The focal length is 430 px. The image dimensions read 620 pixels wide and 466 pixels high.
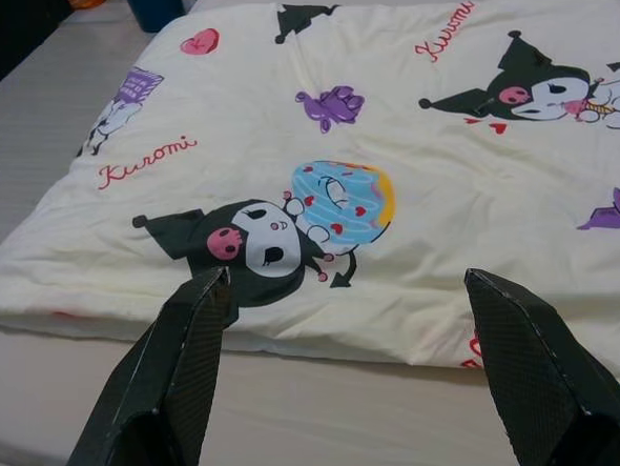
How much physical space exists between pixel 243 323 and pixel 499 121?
1.303 ft

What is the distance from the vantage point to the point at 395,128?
563 millimetres

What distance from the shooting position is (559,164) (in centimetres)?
47.8

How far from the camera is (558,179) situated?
464 mm

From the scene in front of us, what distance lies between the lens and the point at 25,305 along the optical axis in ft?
1.542

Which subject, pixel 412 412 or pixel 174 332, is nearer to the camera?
pixel 174 332

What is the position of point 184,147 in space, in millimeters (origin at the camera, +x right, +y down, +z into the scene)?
(-170, -115, 585)

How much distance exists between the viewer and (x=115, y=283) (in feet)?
1.539

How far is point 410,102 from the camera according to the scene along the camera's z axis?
59.3cm

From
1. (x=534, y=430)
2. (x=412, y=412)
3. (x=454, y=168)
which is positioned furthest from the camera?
(x=454, y=168)

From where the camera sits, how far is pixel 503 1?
2.287 feet

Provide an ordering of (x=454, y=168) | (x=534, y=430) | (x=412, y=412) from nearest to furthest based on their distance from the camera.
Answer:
(x=534, y=430), (x=412, y=412), (x=454, y=168)

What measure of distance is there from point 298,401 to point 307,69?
0.484 meters

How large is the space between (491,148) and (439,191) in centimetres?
9.7

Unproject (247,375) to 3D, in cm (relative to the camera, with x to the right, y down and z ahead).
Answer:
(-6.2, 14.2, 43.5)

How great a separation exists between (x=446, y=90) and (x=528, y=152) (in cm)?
15.6

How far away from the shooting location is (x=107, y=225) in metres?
0.507

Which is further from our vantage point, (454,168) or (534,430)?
(454,168)

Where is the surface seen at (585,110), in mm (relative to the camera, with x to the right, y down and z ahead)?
(338, -149, 525)

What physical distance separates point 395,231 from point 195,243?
21.5 cm

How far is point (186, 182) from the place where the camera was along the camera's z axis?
0.536 meters

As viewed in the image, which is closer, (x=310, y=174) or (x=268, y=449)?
(x=268, y=449)

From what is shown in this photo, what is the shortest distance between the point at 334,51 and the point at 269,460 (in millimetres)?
578
